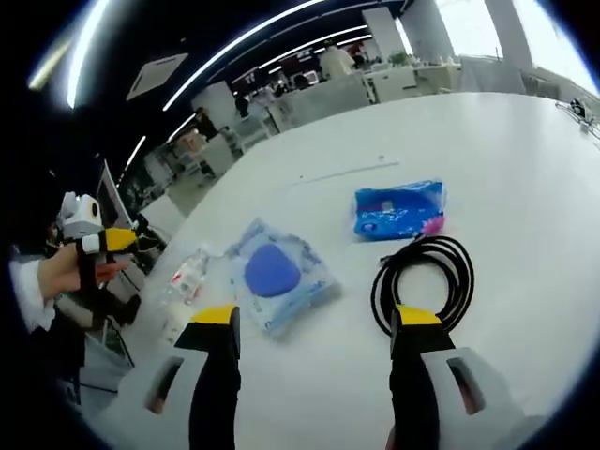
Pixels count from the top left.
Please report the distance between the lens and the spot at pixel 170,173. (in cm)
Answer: Roughly 429.1 cm.
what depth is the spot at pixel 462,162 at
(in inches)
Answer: 11.0 in, roughly.
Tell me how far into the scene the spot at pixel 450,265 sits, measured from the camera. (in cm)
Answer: About 17.6 cm.
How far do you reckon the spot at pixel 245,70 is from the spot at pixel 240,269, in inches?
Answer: 220.8 in
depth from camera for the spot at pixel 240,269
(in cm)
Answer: It's roughly 30.5 cm from the lens.
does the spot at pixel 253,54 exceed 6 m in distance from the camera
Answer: no
